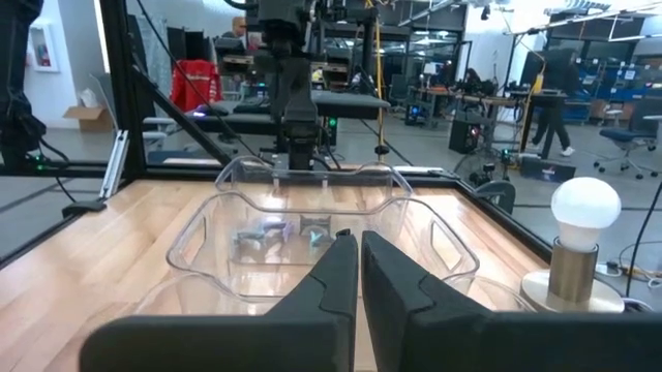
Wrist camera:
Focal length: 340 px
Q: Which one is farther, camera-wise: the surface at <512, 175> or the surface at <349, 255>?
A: surface at <512, 175>
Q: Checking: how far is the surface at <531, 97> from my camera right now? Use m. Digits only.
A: 3.42
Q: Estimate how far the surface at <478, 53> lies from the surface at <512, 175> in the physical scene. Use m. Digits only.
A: 1.94
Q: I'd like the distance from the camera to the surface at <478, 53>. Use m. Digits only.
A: 4.45
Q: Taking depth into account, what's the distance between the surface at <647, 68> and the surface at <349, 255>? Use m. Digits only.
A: 5.97
